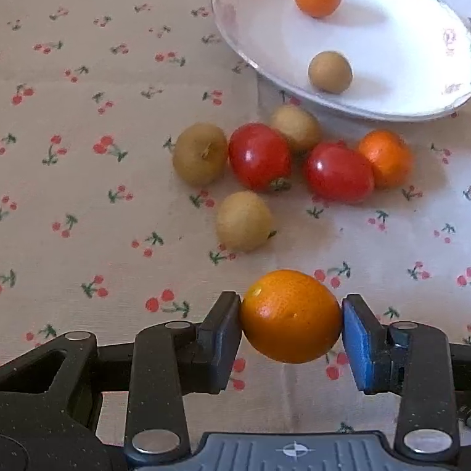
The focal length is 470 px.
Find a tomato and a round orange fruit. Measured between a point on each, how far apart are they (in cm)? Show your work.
Tomato: pixel (259, 158), depth ≈ 21.7 cm
Round orange fruit: pixel (290, 314), depth ≈ 14.4 cm
Difference across the image ≈ 5.8 cm
Depth difference = 21.7 - 14.4 = 7.3 cm
Distance = √(difference across the image² + depth difference²) = √(5.8² + 7.3²) = 9.3 cm
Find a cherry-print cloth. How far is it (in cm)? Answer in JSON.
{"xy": [3, 203], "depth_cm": 19.4}
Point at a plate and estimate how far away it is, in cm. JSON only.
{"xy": [410, 50], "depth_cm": 31.8}
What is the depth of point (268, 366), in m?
0.192
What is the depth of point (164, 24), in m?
0.283
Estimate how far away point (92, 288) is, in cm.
18.9
